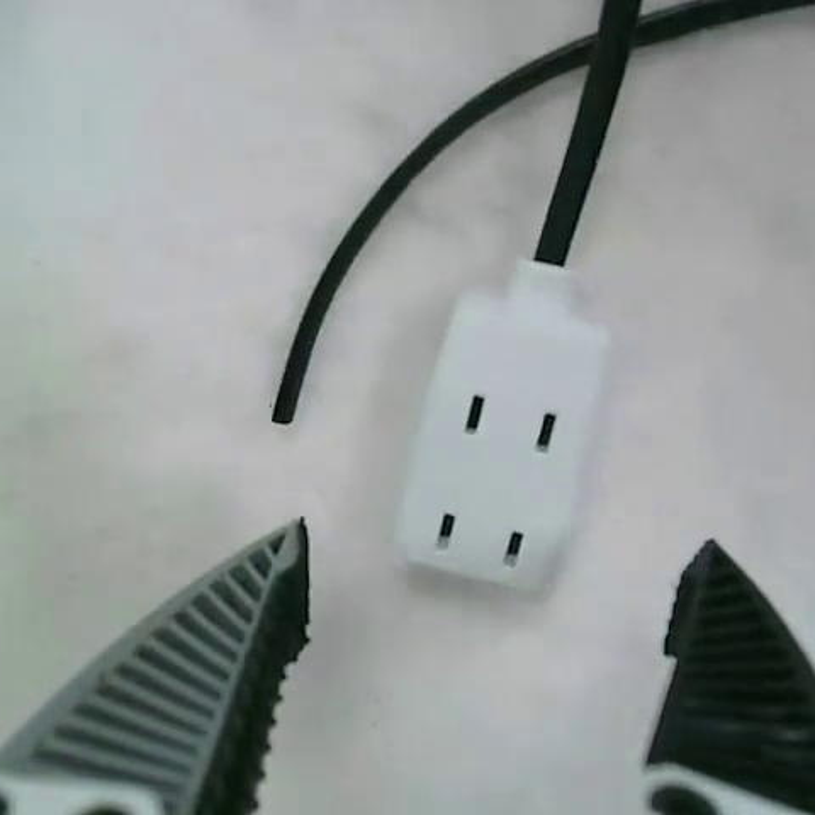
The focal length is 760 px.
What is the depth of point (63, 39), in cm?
15.7
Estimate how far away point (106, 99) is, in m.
0.157
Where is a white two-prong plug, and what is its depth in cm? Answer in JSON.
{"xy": [491, 501], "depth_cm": 15.3}
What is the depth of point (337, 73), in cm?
14.5
